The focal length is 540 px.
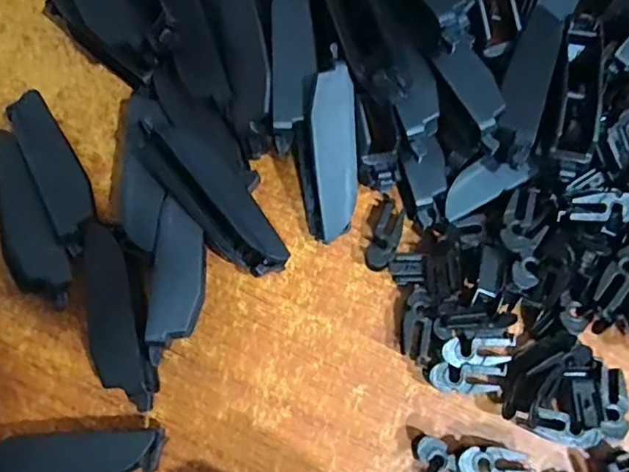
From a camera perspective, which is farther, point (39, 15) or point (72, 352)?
point (39, 15)

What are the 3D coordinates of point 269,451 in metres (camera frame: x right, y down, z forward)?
(-0.017, 0.081, 0.204)

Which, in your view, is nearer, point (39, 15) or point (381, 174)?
point (381, 174)

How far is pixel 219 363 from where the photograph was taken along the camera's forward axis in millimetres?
213

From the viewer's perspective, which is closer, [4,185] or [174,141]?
[174,141]

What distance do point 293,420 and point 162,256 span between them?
0.08m

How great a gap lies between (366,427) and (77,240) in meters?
0.13

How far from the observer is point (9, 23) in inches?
10.19

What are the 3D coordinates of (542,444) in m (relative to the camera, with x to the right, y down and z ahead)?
(0.087, 0.079, 0.205)

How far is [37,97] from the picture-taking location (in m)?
0.23

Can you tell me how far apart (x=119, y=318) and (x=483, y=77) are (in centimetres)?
16.7

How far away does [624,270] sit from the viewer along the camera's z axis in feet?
0.65

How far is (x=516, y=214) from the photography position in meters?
0.21

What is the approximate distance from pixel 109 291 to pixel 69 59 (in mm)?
118

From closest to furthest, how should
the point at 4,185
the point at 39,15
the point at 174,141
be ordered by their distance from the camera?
the point at 174,141 < the point at 4,185 < the point at 39,15

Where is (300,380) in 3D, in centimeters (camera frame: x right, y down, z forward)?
(-0.5, 5.6, 21.1)

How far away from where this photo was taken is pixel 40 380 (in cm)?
21.2

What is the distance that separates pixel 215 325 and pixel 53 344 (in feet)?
0.21

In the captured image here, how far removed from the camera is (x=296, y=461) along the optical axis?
203 mm

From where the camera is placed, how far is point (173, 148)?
7.82 inches

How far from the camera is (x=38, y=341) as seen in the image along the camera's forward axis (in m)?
0.22

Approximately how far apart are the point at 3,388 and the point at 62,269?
0.170ft

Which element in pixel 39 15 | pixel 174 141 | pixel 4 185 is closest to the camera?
pixel 174 141
